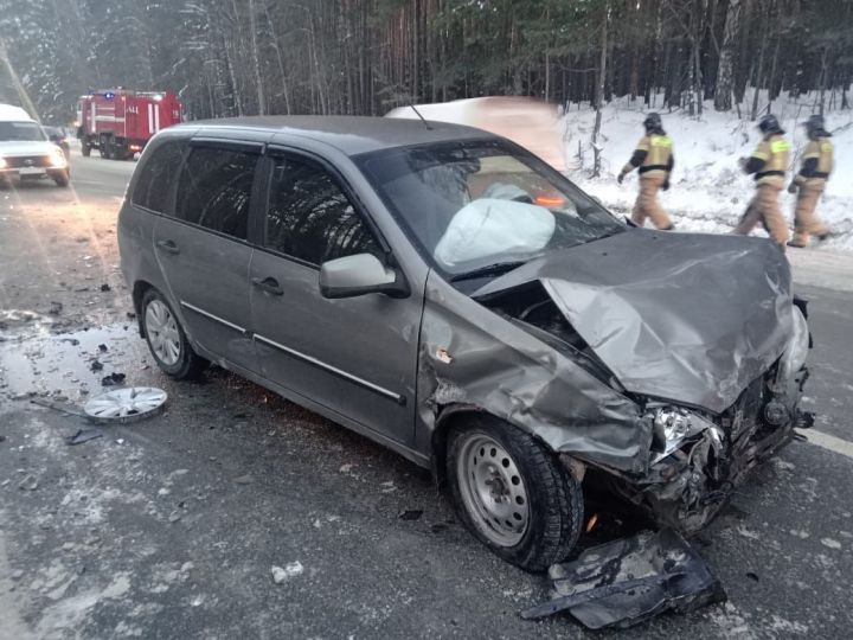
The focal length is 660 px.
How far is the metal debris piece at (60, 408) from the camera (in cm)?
446.5
